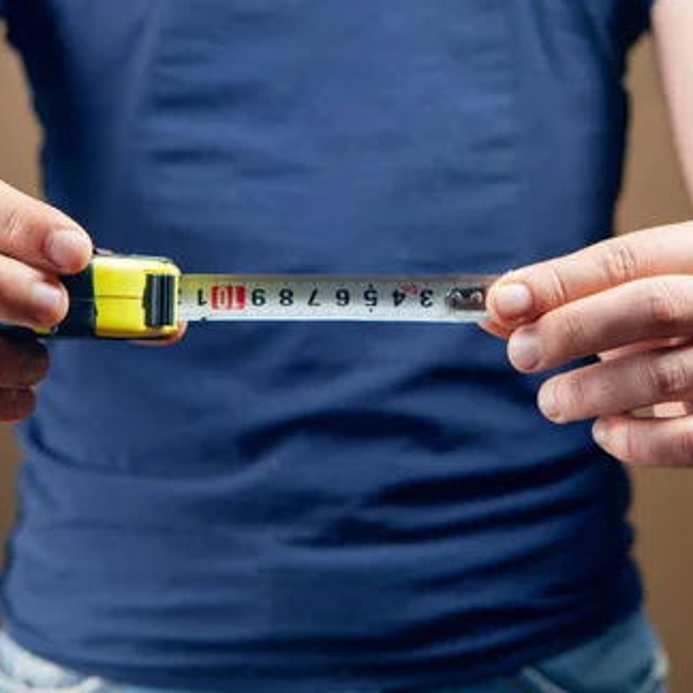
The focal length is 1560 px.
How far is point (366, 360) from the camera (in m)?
0.668
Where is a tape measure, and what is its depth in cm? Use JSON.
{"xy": [227, 298], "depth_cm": 56.5}
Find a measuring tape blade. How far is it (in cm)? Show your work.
Pixel: (332, 298)
Endpoints: (178, 298), (484, 298)
Size in the image = 484 - 178 = 306 px
Physical size ~ 11.1 cm
Depth = focal length * physical size / size in the image = 1560 * 11.1 / 306 = 56.6 cm
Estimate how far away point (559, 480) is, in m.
0.684
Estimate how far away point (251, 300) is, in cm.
57.1
